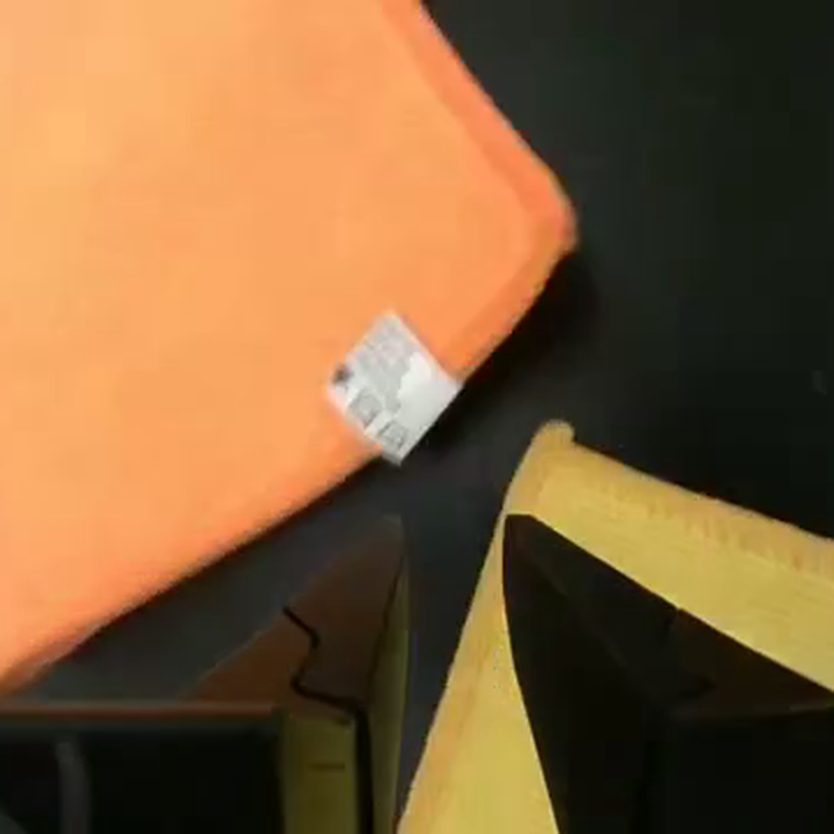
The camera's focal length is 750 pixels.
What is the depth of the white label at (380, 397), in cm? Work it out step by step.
Actual size ≈ 2.0 cm
Endpoints: (352, 426), (427, 350)
Size in the image = √((427 - 352)² + (426 - 350)²) = 107 px
Depth = focal length × actual size / size in the image = 750 × 2.0 / 107 = 14.0 cm
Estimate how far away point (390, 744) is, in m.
0.08
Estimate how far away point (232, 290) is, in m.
0.16
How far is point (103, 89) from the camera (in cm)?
17.3
